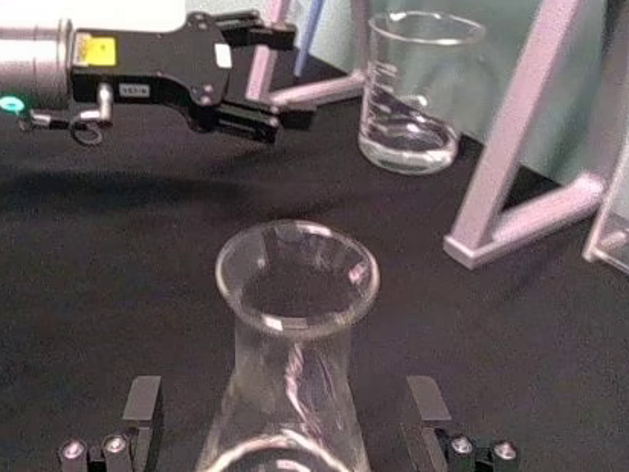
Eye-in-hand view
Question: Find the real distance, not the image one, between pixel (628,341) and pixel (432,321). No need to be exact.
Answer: 0.11 meters.

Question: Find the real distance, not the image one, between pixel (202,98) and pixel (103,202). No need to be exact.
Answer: 0.15 meters.

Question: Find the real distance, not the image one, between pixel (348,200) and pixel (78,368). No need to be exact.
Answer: 0.24 meters.

